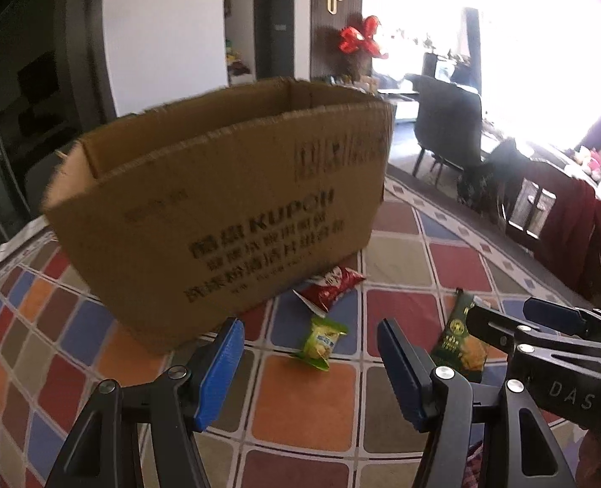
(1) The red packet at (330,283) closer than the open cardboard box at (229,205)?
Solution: No.
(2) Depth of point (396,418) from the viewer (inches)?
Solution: 5.5 in.
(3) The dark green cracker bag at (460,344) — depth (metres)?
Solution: 0.167 m.
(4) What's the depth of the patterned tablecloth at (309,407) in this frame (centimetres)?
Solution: 15.2 cm.
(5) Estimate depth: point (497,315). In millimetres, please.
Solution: 104 mm.
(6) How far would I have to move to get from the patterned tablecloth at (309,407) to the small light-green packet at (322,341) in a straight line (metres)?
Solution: 0.048 m.
